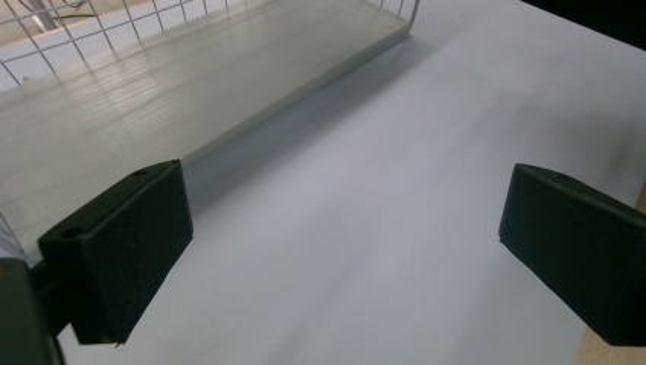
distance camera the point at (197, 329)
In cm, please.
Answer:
18.0
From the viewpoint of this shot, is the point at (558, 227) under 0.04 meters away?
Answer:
no
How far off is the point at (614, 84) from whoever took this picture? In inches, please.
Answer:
13.9
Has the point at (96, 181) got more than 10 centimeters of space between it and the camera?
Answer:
yes
